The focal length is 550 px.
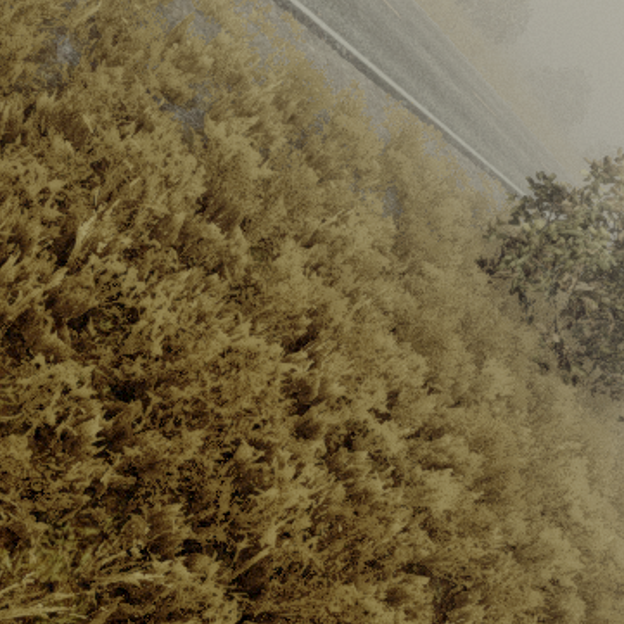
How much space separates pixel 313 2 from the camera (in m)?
8.97

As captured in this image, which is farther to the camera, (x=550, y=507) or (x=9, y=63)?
(x=550, y=507)

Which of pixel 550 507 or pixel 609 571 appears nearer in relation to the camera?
pixel 609 571

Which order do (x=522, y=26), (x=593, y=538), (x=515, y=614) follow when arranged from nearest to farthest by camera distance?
(x=515, y=614) < (x=593, y=538) < (x=522, y=26)

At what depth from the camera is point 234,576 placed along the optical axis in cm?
312

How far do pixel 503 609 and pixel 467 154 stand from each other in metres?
10.3

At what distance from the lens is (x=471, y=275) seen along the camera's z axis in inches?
350

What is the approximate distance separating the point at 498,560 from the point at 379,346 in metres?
2.40

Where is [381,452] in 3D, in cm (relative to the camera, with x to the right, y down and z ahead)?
(65, 129, 506)

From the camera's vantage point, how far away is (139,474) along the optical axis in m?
3.20

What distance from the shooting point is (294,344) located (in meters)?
4.88

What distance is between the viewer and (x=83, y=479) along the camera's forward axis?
2.73 meters

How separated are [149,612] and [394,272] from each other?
515 cm

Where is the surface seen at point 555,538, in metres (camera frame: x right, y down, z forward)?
(2.53, 2.35, 5.63)

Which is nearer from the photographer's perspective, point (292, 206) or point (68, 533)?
point (68, 533)

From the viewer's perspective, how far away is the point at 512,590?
16.1ft

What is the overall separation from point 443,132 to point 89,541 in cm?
1101

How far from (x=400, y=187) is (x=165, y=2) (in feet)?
13.1

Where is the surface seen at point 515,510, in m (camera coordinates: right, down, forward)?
(2.13, 2.07, 5.68)

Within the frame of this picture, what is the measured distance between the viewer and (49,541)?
106 inches

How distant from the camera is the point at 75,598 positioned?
2662mm

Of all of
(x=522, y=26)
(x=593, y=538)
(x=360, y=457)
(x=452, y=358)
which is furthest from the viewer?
(x=522, y=26)

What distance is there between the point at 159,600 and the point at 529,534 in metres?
4.28
